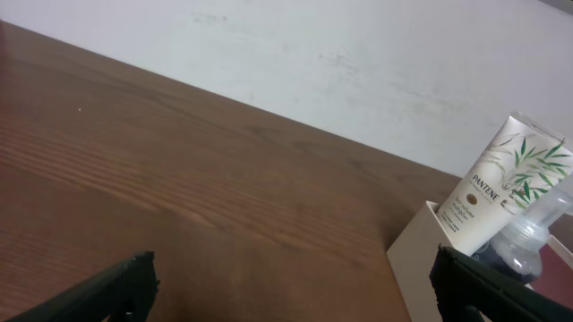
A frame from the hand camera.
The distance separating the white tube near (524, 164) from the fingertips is 25.7 centimeters.
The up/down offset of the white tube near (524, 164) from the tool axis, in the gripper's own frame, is 3.9 centimeters down.
